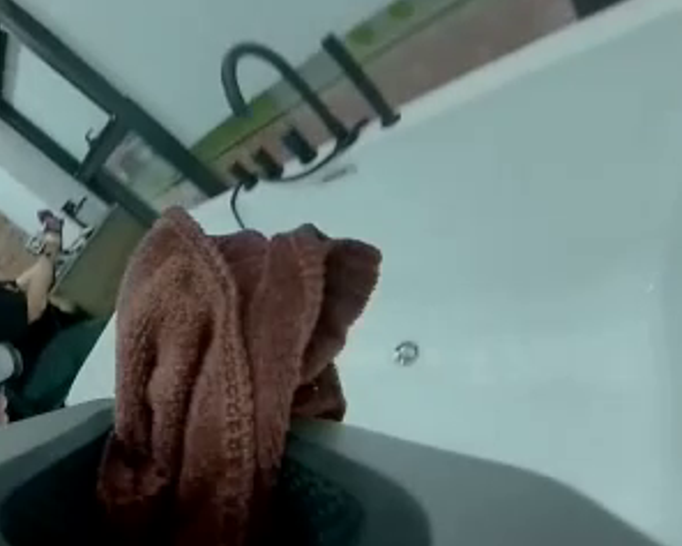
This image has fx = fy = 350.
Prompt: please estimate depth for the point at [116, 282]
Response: 115.6 centimetres

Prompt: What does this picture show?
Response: A gripper holds a reddish-brown cloth over a white bathtub with black fixtures, and part of a person is visible at the left.

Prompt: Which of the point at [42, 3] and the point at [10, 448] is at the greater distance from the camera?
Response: the point at [42, 3]

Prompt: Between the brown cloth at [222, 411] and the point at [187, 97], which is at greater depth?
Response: the point at [187, 97]

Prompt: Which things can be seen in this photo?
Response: A reddish-brown cloth, a white bathtub, a black faucet, a hose, a drain, a gray gripper and part of a person.

